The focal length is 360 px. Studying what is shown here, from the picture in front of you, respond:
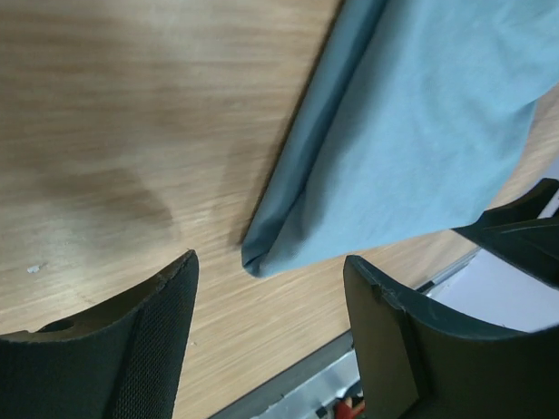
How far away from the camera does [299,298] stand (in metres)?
0.300

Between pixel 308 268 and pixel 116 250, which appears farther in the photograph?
pixel 308 268

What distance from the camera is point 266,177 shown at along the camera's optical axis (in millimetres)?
165

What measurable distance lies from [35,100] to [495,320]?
92.5 centimetres

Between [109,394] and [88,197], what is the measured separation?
0.069 metres

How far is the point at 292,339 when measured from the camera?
0.366m

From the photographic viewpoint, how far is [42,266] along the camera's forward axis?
0.123m

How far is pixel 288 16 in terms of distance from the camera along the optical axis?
0.383ft

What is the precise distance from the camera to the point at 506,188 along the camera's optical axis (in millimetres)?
513

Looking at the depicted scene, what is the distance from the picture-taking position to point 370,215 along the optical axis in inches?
7.86

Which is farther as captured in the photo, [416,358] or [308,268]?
[308,268]

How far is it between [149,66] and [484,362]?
0.342ft

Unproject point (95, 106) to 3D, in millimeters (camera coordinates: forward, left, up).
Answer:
(99, 51, 29)

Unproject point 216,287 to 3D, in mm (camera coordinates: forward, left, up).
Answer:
(205, 36, -45)

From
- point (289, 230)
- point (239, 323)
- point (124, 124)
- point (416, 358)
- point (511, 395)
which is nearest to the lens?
point (511, 395)

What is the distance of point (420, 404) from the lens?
0.072 metres

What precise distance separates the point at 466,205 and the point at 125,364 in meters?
0.285

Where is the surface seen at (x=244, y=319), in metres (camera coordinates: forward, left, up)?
(0.260, 0.026, -0.081)

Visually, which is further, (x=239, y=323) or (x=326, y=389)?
(x=326, y=389)

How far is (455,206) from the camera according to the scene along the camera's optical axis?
27.7 centimetres

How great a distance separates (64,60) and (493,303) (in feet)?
2.983

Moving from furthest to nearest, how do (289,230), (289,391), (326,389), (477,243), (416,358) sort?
(326,389)
(289,391)
(477,243)
(289,230)
(416,358)

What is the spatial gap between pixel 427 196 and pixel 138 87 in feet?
0.644
